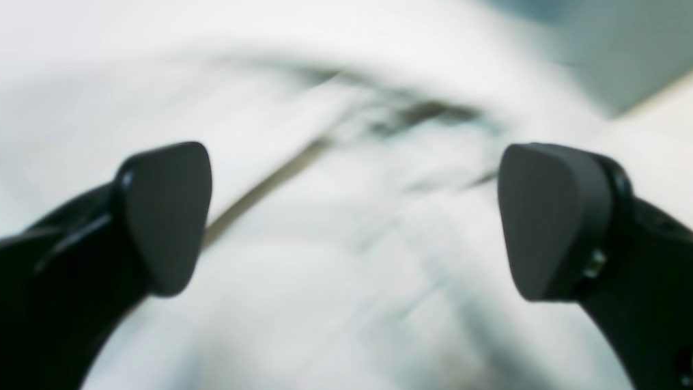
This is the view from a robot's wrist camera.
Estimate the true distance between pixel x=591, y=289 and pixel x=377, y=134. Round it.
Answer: 23cm.
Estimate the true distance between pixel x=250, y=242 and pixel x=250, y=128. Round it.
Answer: 8cm.
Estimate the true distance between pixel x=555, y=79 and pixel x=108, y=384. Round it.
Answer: 52cm.
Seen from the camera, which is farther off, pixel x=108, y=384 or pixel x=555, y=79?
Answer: Pixel x=555, y=79.
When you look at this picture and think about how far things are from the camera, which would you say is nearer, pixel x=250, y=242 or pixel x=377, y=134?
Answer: Pixel x=250, y=242.
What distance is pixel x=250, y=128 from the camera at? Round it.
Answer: 25cm.
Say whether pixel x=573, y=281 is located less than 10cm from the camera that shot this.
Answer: Yes.
